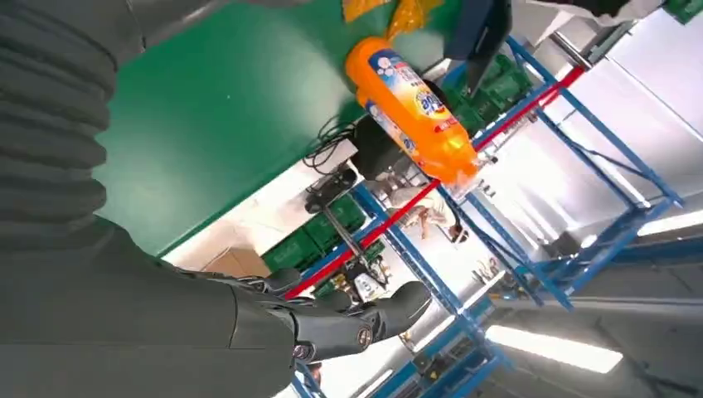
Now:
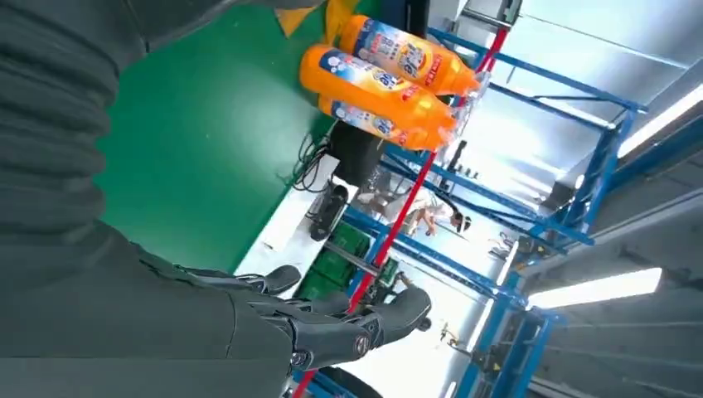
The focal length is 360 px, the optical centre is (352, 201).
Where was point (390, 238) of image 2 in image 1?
[385, 226]
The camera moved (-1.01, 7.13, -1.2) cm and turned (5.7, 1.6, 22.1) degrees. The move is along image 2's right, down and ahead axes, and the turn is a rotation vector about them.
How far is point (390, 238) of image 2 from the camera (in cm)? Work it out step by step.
Same point in image 1: (385, 226)
Lens distortion: small
Without the rotation = (385, 226) rotated by (-5.7, -1.6, -22.1) degrees = (389, 249)
Parallax in y = 249 - 238 = 11 px
Pixels from centre = 249 - 201 = 48 px
Depth = (focal length * move down - pixels from centre * move ahead) / parallax = (360 * 7.13 - 48 * (-1.2)) / 11 = (2566.8 - (-57.6)) / 11 = 2624.4 / 11 = 238.6 cm
